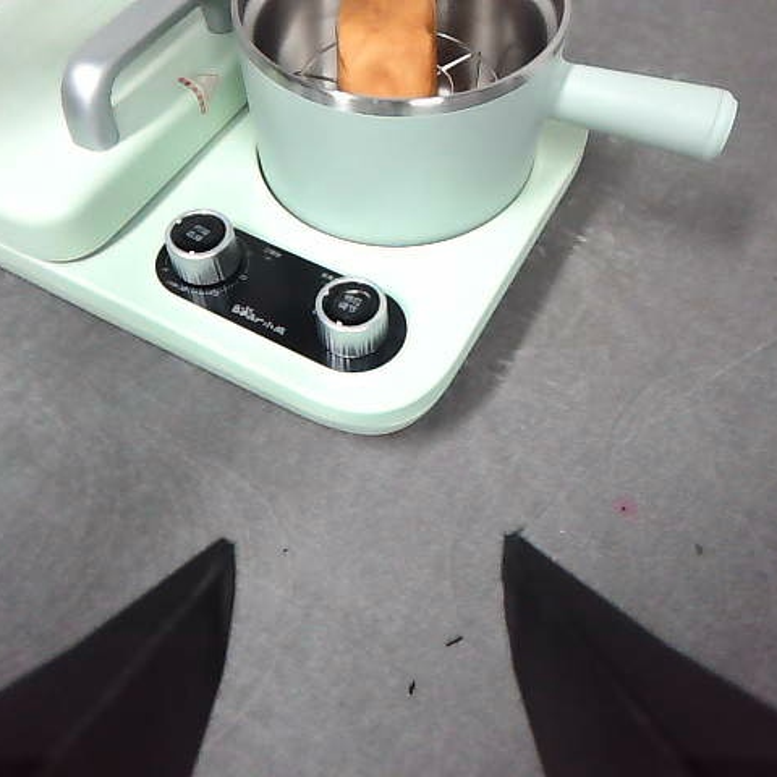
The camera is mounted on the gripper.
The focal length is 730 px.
- Along the gripper's forward direction, how far do the fingertips have left to the small mint-green steamer located at (x=373, y=170)? No need to be exact.
- 242 millimeters
- camera view, up or down, to get the fingers pointed at the small mint-green steamer located at (x=373, y=170)
- up
- lateral delta fingertips to the small mint-green steamer located at (x=373, y=170)
No need to be exact.
- 3 millimeters right
